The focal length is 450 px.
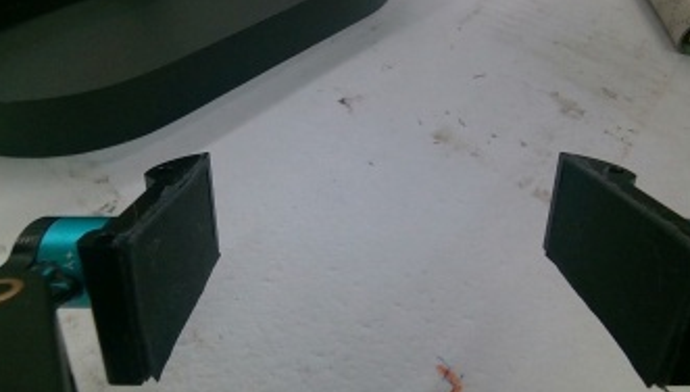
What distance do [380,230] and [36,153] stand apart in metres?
0.148

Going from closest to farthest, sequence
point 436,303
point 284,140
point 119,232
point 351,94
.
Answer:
point 119,232
point 436,303
point 284,140
point 351,94

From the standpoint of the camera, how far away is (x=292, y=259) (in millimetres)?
167

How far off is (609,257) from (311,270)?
0.330ft

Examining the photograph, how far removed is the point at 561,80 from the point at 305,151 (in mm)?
154

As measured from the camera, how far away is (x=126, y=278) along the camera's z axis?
0.067 metres

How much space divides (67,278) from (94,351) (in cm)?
7.4

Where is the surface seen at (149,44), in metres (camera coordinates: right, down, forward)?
(-0.110, -0.085, 0.248)

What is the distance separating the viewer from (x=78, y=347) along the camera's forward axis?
0.131 meters

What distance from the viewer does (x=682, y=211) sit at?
19.2cm

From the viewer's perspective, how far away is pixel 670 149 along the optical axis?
21.8 centimetres

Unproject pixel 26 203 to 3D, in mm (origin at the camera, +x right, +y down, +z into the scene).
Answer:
(-125, 3, 176)

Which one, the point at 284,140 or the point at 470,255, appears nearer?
the point at 470,255

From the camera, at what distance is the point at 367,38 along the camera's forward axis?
269 millimetres

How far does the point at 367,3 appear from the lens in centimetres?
27.7

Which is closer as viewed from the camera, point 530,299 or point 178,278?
point 178,278

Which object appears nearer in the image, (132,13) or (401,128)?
(401,128)

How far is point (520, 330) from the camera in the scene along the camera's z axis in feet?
0.504

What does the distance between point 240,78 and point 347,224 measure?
103 millimetres

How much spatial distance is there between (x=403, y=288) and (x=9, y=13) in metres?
0.276

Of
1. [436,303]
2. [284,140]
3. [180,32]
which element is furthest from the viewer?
[180,32]

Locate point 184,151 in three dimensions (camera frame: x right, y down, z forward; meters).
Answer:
(-0.071, -0.020, 0.199)

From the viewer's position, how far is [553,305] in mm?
160
